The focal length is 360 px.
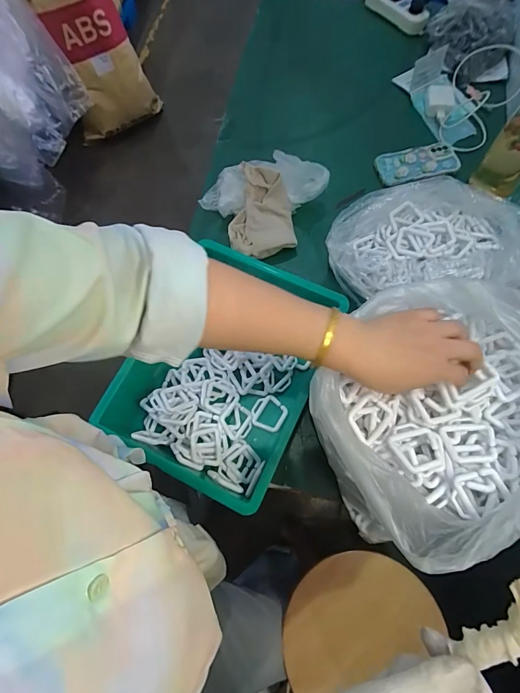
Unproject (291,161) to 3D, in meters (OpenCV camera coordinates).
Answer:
(0.057, -0.341, 0.658)

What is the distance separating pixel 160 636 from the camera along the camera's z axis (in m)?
0.200

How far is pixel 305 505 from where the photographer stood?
123.4 centimetres

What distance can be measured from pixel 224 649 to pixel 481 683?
41.7 centimetres

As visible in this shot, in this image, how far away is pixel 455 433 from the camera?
40.2 centimetres

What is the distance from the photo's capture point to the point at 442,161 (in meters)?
0.727

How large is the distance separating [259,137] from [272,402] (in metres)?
0.582

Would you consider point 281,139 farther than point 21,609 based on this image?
Yes

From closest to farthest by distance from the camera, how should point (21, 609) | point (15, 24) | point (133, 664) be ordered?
point (21, 609) < point (133, 664) < point (15, 24)

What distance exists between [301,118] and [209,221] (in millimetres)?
352

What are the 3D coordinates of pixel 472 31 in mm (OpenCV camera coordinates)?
(468, -694, 788)

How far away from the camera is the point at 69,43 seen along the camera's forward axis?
1437mm

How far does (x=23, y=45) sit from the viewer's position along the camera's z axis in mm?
1349

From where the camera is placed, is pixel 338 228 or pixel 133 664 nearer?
pixel 133 664

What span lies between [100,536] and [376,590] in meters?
0.611

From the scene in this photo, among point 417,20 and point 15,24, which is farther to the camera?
point 15,24

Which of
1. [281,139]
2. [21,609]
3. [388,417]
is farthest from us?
[281,139]

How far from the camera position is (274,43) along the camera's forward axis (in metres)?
0.922

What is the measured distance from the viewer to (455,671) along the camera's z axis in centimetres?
21.6

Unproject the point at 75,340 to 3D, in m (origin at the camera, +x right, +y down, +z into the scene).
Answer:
(-0.131, -0.004, 0.253)

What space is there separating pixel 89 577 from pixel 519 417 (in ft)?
1.468

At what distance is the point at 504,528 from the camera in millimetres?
309

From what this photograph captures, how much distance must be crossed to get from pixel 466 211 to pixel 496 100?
37.6 centimetres
